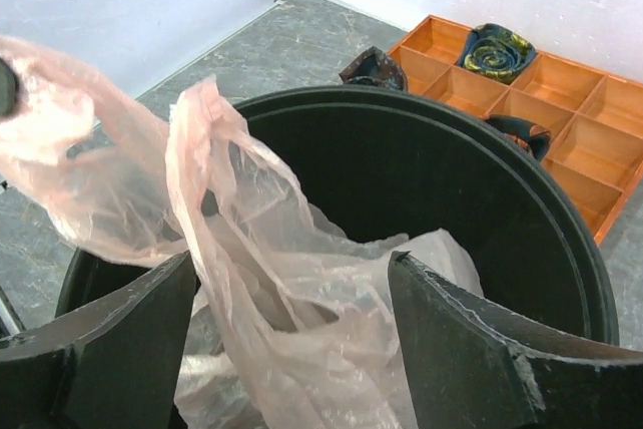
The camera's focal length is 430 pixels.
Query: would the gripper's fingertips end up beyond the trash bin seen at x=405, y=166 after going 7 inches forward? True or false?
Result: True.
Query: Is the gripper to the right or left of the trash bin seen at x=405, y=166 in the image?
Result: left
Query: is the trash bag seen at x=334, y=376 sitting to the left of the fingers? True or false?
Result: False.
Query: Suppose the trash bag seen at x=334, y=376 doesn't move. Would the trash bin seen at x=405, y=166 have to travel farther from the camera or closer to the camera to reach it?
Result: closer
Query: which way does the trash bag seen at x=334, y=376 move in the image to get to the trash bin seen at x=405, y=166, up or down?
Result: up
